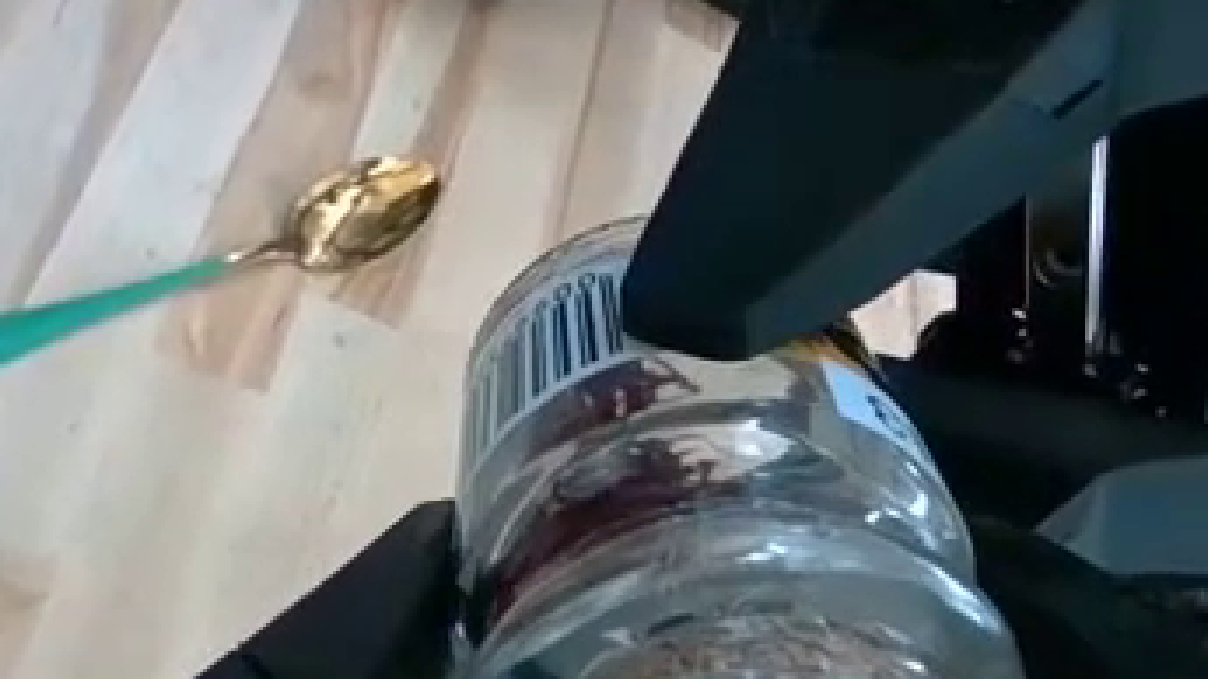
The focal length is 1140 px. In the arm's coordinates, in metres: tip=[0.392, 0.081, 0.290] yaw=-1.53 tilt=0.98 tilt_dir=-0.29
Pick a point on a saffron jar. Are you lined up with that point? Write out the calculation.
Saffron jar: pixel (712, 617)
Going straight down, the gripper lands at: (714, 562)
Gap right in the image ≈ -0.020 m
Gap up in the image ≈ -0.017 m
Image right, in the arm's axes = (cos(yaw), sin(yaw)) = (cos(-1.53), sin(-1.53)) = (0.041, -0.999)
Image up, in the arm's axes = (-sin(yaw), cos(yaw)) = (0.999, 0.041)
Move = gap right × image right + gap up × image up = -0.020 × (0.041, -0.999) + (-0.017) × (0.999, 0.041) = (-0.018, 0.019) m
New position = tip + move = (0.392, 0.081) + (-0.018, 0.019) = (0.374, 0.100) m
Length of the move = √((-0.018)² + 0.019²) = 0.026 m
Lined up (within 0.02 m)? 0.026 ≥ 0.02, so no
